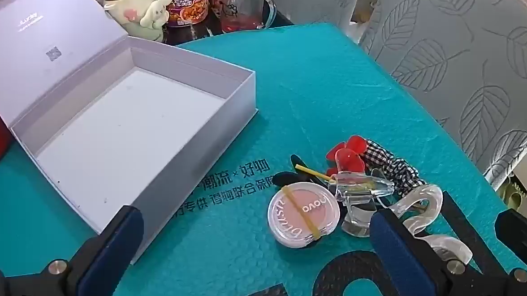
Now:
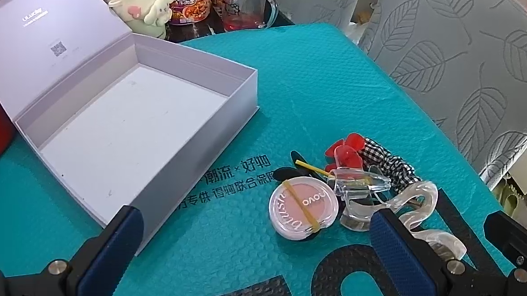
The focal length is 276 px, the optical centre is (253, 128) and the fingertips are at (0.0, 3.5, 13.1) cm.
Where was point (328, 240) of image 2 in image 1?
[330, 247]
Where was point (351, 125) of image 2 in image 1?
[352, 127]
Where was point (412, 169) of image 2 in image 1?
[416, 172]
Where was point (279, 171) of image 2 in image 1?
[278, 176]
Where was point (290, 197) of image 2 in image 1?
[289, 204]
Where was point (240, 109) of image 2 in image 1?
[238, 112]
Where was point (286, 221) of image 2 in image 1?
[286, 228]
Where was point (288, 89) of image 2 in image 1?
[287, 91]
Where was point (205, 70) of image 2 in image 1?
[202, 72]
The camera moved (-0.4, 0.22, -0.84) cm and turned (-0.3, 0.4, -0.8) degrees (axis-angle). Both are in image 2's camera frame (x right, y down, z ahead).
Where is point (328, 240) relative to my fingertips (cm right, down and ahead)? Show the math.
Same point in image 1: (330, 247)
Lens distortion: too large to triangulate
Depth ≈ 22.1 cm
Right of the camera ≈ 6.6 cm
Down from the camera ≈ 9.8 cm
From the fingertips = (right, down, depth) - fingertips = (6.6, 9.8, 22.1) - (0.0, 3.5, 13.1) = (6.6, 6.3, 9.0) cm
Between the fingers? no
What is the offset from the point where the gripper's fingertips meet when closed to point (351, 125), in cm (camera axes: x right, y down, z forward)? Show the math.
Same point in image 1: (352, 127)
Lens distortion: small
Without the rotation = (352, 127) rotated by (0.3, -0.4, 0.8) degrees = (350, 127)
Shift in y = 127 - 125 = 2 px, too small to triangulate
Depth ≈ 31.6 cm
Right of the camera ≈ 11.7 cm
Down from the camera ≈ -0.4 cm
From the fingertips = (right, down, depth) - fingertips = (11.7, -0.4, 31.6) - (0.0, 3.5, 13.1) = (11.7, -3.9, 18.5) cm
Between the fingers? no
